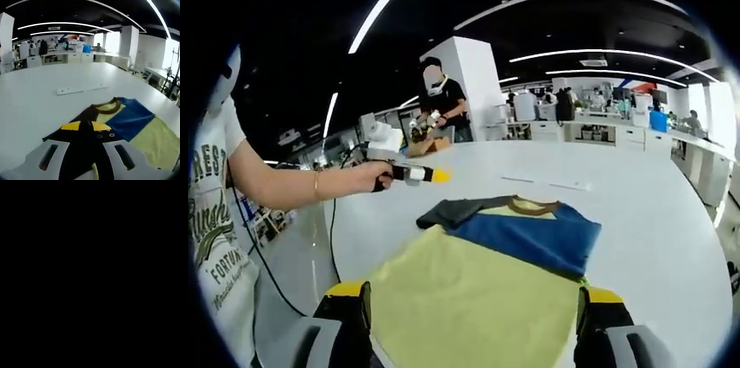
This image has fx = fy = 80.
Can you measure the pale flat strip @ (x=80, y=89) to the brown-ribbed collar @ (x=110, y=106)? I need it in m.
0.18 meters.
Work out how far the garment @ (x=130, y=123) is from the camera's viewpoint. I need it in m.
0.23 meters.
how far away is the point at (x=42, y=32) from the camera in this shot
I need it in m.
3.93 meters.
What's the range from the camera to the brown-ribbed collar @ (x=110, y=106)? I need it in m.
0.30 meters.
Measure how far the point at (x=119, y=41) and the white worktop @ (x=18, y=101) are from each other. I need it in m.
5.56 meters.
